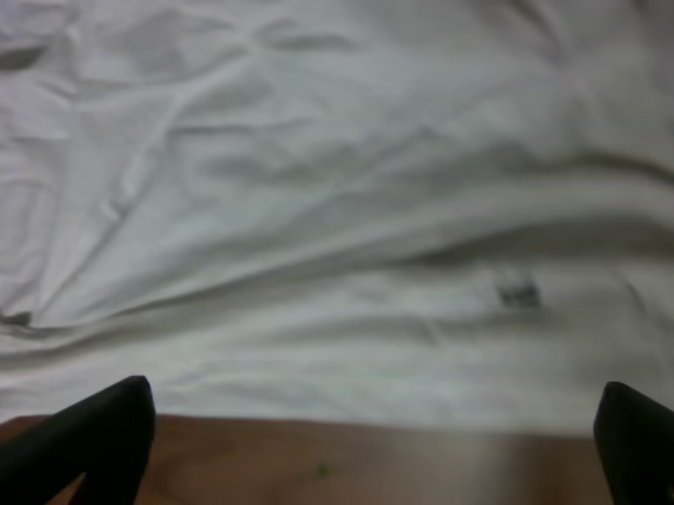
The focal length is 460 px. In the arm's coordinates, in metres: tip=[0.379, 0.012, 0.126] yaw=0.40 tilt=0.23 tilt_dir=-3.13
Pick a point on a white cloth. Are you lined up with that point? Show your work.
White cloth: pixel (409, 212)
Spot straight below the gripper: (435, 235)
Gap right in the image: about -0.013 m
Gap up in the image: about 0.011 m
Image right, in the arm's axes = (cos(yaw), sin(yaw)) = (cos(0.40), sin(0.40)) = (0.921, 0.389)
Image up, in the arm's axes = (-sin(yaw), cos(yaw)) = (-0.389, 0.921)
Move = gap right * image right + gap up * image up = -0.013 * (0.921, 0.389) + 0.011 * (-0.389, 0.921) = (-0.016, 0.005) m
Goal = tip + move = (0.379, 0.012) + (-0.016, 0.005) = (0.363, 0.017) m
Distance to move = sqrt((-0.016)^2 + 0.005^2) = 0.017 m
Lined up (within 0.02 m)? 0.017 < 0.02, so yes
